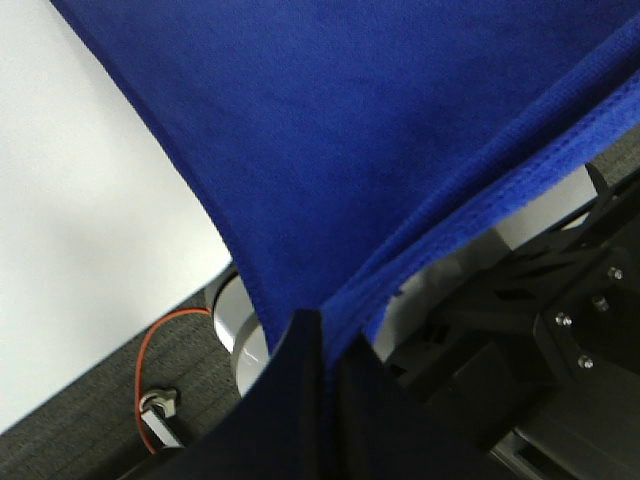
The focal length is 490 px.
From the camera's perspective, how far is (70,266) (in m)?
0.264

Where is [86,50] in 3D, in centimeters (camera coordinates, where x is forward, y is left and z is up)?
(25.5, 11.9, 8.6)

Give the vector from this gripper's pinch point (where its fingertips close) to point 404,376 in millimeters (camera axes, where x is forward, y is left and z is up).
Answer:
(304, -74, -104)

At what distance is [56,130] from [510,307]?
31.7 cm

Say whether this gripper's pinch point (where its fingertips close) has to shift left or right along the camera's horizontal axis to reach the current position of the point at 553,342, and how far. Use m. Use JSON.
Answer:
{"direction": "right", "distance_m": 0.156}

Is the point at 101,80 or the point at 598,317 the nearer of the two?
the point at 101,80

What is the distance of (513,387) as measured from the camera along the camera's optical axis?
0.407 meters

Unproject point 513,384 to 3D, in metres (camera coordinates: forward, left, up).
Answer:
(0.406, -0.159, -0.136)

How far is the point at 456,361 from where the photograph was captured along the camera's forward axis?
0.397 metres

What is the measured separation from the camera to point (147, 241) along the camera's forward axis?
0.274 metres

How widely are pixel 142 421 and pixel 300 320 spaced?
3.320ft

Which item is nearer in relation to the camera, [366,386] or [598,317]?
[366,386]

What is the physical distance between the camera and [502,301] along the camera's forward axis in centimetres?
39.2

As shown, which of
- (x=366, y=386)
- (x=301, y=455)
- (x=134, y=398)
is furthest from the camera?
(x=134, y=398)

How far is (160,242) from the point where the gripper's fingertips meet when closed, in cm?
18.0

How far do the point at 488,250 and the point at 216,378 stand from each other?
0.724 meters

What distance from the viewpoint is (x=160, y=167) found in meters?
0.271

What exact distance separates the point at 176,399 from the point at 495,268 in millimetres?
768

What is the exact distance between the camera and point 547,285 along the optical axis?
35.3cm

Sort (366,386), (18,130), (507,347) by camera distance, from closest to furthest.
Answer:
(366,386) < (18,130) < (507,347)

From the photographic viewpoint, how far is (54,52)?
0.251 meters

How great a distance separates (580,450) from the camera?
1.194ft

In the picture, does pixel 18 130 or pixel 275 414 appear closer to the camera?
pixel 275 414

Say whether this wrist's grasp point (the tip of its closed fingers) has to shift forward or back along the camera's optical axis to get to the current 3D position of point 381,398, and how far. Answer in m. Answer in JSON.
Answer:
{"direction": "back", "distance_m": 0.041}

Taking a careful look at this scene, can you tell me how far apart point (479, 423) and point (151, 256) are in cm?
29.2

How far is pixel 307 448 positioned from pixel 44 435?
3.590ft

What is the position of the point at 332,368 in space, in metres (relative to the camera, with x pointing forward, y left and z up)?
(0.092, -0.003, -0.028)
